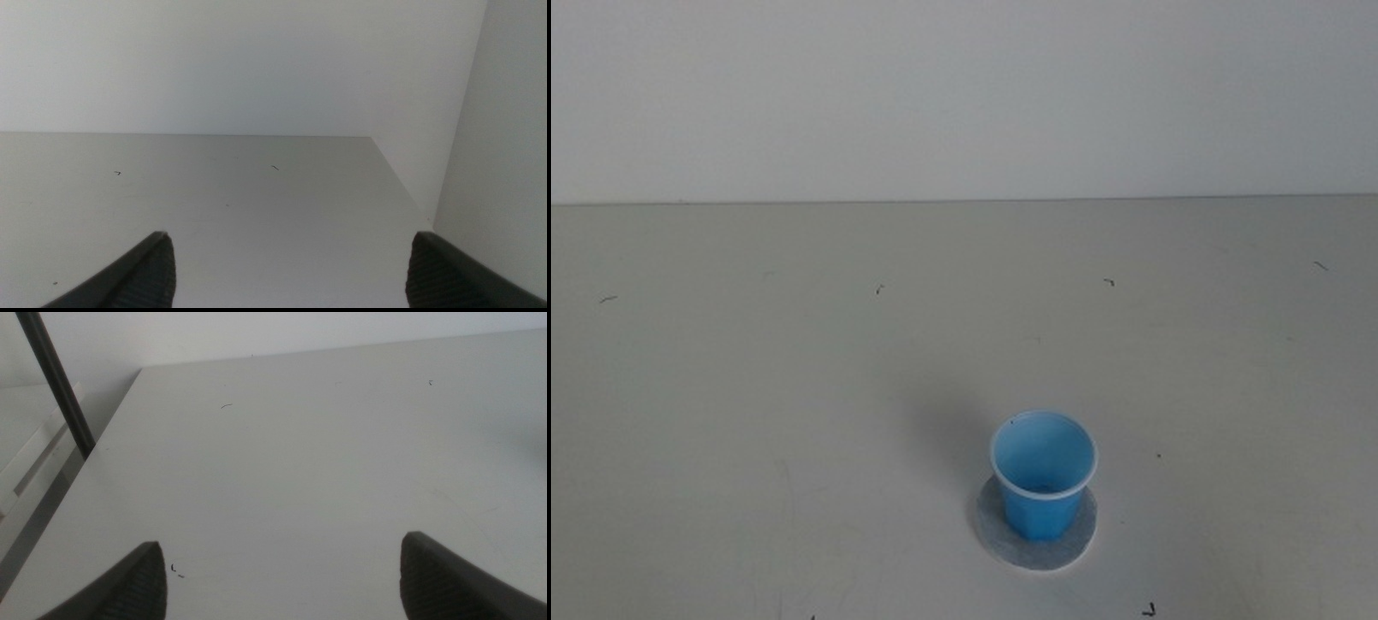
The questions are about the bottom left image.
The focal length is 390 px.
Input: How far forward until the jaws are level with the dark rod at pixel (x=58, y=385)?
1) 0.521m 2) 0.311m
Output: 2
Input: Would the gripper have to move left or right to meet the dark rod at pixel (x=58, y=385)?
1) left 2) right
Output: 1
